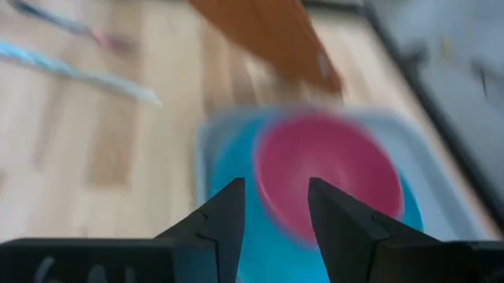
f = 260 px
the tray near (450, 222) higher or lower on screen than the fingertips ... lower
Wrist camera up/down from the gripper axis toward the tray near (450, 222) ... down
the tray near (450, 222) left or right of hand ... right
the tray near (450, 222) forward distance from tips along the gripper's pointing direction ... 0.191m
